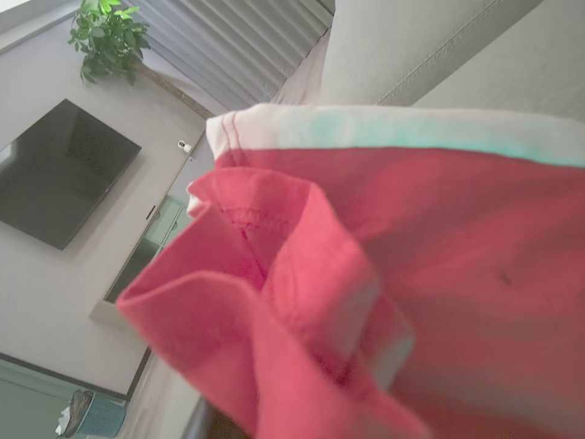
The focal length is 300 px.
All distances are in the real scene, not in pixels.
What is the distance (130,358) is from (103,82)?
101.86 inches

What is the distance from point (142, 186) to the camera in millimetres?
2710

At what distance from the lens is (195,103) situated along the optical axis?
3.431m

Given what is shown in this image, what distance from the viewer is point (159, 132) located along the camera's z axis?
10.146 ft

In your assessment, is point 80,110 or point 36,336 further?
point 80,110

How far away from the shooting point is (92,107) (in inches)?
107.57

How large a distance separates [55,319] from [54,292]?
183mm

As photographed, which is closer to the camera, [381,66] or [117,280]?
[381,66]

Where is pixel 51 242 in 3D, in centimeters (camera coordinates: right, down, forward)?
(-166.8, 15.5, 198.3)

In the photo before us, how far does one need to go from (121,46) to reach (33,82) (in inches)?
33.72

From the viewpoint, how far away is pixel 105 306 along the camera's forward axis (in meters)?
1.930

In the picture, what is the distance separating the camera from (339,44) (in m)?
0.773

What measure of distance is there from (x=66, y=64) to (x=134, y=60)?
641mm

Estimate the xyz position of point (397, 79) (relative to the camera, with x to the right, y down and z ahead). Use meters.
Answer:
(0.153, -0.204, 0.461)

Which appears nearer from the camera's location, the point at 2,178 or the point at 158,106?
the point at 2,178

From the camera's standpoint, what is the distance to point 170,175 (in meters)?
2.943

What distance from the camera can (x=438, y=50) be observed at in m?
0.419

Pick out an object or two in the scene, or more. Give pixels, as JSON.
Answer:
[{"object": "shorts", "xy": [499, 274]}]
